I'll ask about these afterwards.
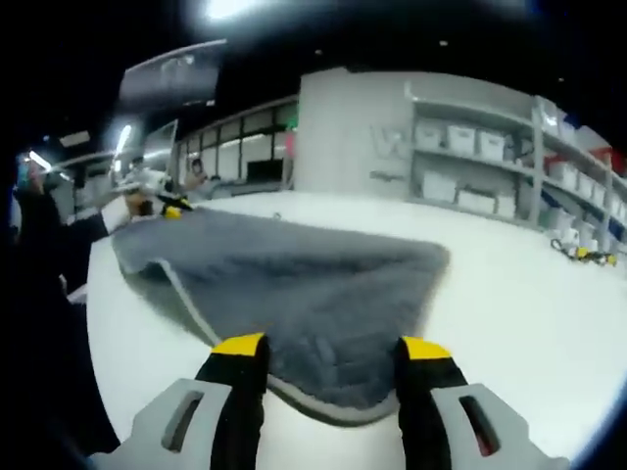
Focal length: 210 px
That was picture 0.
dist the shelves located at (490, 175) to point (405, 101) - 1.49 m
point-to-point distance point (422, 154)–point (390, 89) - 1.06 m
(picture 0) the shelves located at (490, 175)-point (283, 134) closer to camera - the shelves located at (490, 175)
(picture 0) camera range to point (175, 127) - 0.57 m
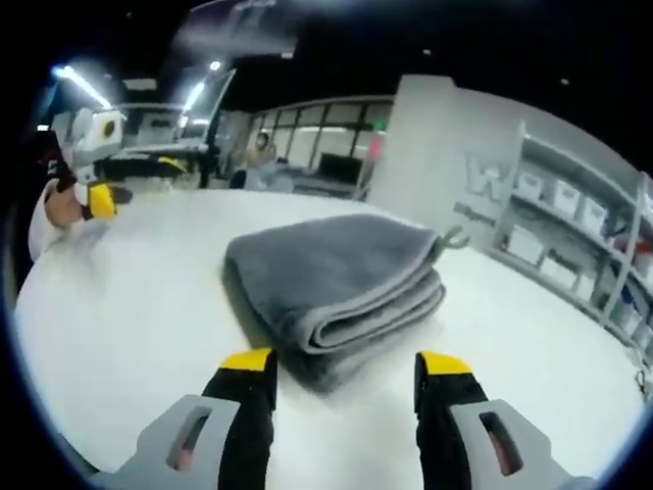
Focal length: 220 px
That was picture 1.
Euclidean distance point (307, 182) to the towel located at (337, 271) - 2.37 m
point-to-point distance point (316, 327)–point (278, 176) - 2.37 m
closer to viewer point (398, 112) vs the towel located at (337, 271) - the towel located at (337, 271)
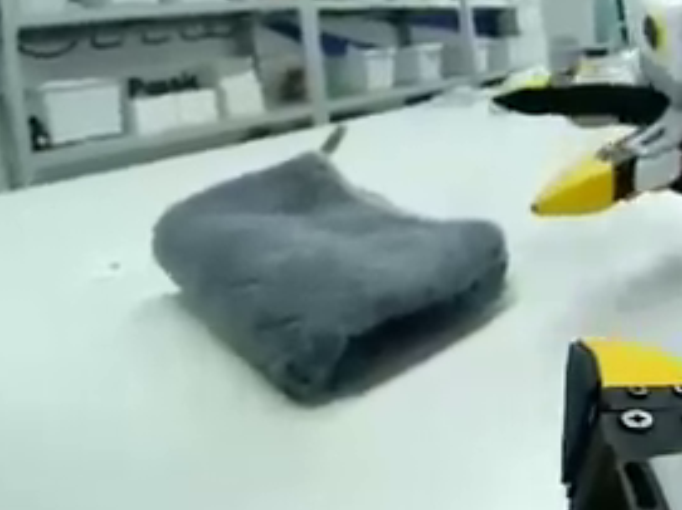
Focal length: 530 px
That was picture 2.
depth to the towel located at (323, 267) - 0.29 m
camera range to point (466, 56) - 3.55 m
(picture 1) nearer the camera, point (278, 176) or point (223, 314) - point (223, 314)
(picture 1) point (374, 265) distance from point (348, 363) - 0.09 m
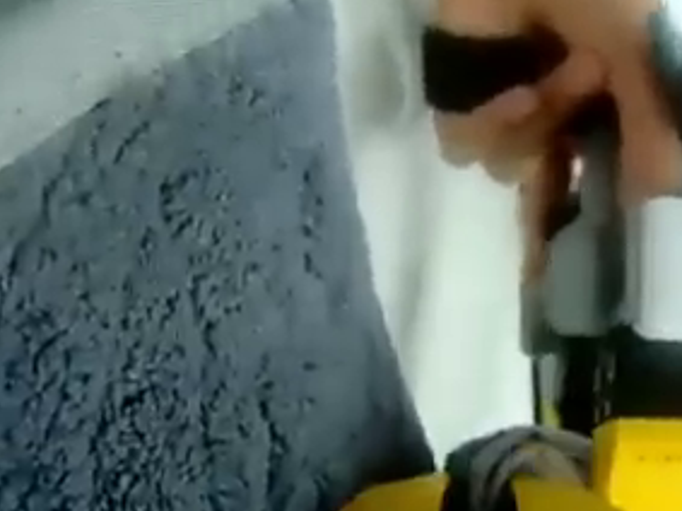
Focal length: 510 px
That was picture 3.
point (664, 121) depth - 0.11 m
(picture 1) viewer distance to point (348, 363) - 0.12 m
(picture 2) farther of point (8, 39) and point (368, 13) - point (368, 13)
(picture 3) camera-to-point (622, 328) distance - 0.11 m
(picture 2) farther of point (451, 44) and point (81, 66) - point (451, 44)
